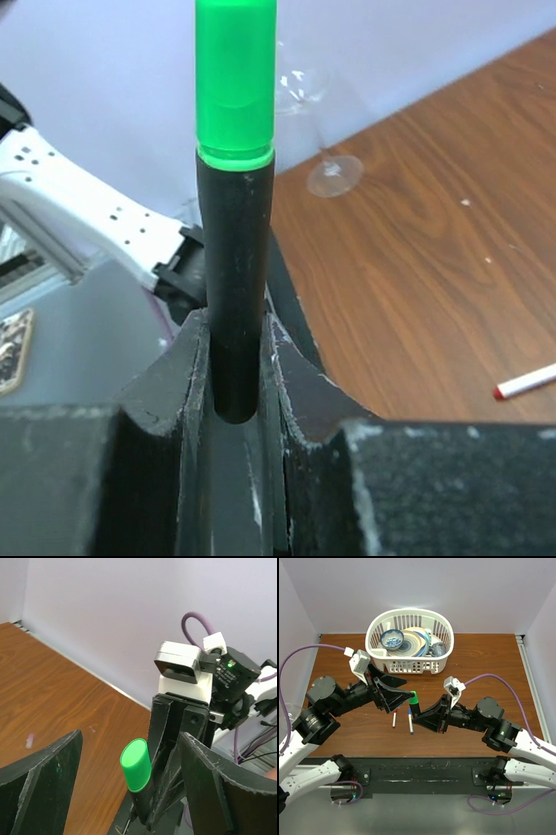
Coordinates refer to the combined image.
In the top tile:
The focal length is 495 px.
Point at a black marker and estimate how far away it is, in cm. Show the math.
Pixel: (234, 268)
Edges: (198, 197), (270, 197)
Apparent size = 270 - 198 = 72 px
Physical size ≈ 1.5 cm
Depth = focal length · physical size / apparent size = 495 · 1.5 / 72 = 10.3 cm
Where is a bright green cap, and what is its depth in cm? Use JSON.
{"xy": [236, 68], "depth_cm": 8.7}
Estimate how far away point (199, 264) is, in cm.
47.6
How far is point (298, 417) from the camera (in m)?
0.073
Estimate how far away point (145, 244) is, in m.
0.468
